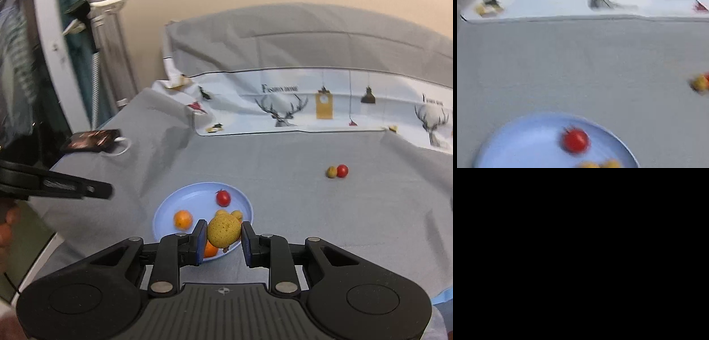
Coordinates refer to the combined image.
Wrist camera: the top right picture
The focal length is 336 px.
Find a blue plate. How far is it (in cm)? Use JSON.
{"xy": [504, 158], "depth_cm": 39.9}
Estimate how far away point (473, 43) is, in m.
0.566
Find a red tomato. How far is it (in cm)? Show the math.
Location: (576, 140)
Edge pixels: (561, 134), (588, 148)
Size in pixels = √((588 − 561)² + (148 − 134)²) = 30 px
True size ≈ 3.8 cm
Depth = focal length × true size / size in pixels = 336 × 3.8 / 30 = 42.6 cm
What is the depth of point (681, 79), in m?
0.554
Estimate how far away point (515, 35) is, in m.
0.593
